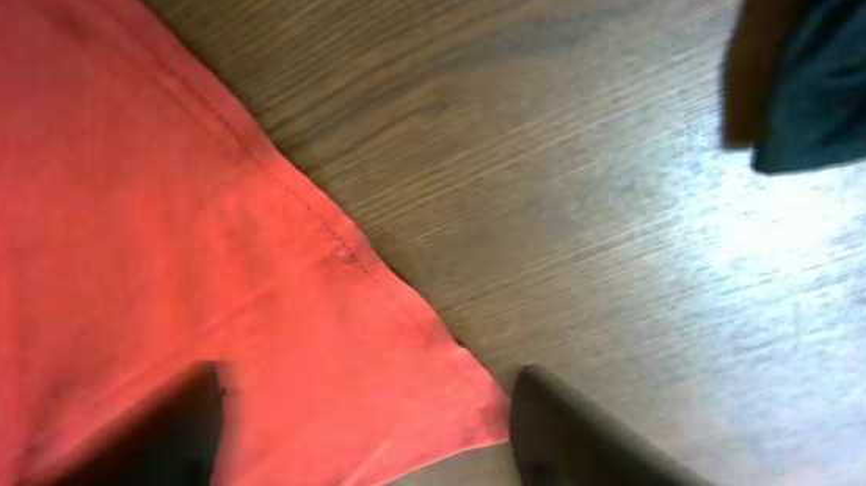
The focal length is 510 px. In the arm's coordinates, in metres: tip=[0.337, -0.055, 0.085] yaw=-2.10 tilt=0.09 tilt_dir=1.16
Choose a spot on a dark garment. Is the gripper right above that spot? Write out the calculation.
Dark garment: pixel (818, 124)
Where the gripper would land: (390, 186)
Error right in the picture: about 0.126 m
Error up in the picture: about 0.030 m
Picture right, in the arm's axes = (cos(yaw), sin(yaw)) = (cos(-2.10), sin(-2.10)) = (-0.505, -0.863)
Picture up, in the arm's axes = (-sin(yaw), cos(yaw)) = (0.863, -0.505)
Move = error right * picture right + error up * picture up = 0.126 * (-0.505, -0.863) + 0.030 * (0.863, -0.505) = (-0.038, -0.124) m
New position = tip + move = (0.337, -0.055) + (-0.038, -0.124) = (0.299, -0.179) m
Length of the move = sqrt((-0.038)^2 + (-0.124)^2) = 0.130 m
Lined up (within 0.02 m)? 0.130 >= 0.02, so no
